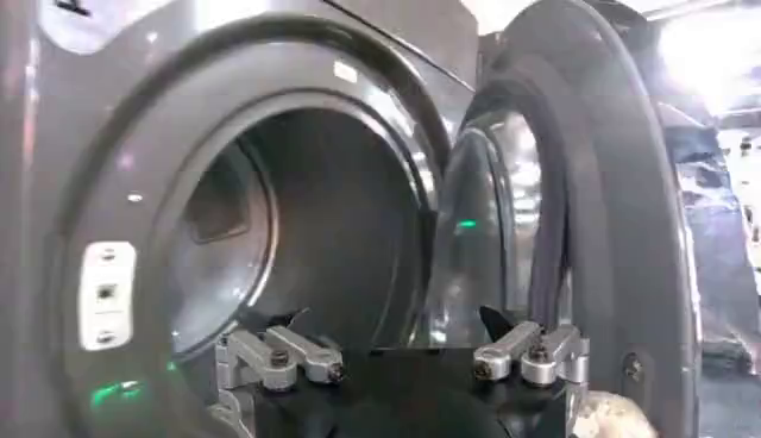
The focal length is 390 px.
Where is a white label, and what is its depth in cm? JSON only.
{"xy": [109, 258], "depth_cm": 30.9}
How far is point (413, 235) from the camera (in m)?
0.66
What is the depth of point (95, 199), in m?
0.30
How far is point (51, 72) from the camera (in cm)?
26.7
